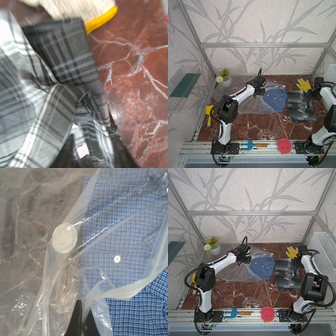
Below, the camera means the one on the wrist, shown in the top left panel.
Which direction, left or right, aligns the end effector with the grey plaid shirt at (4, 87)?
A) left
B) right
A
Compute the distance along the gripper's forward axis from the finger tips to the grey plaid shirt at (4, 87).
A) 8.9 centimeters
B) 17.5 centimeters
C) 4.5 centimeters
C
